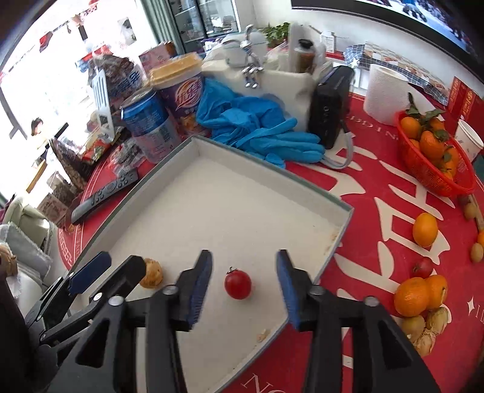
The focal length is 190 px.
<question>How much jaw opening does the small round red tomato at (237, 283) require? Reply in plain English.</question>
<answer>The small round red tomato at (237, 283): about 22 mm.</answer>
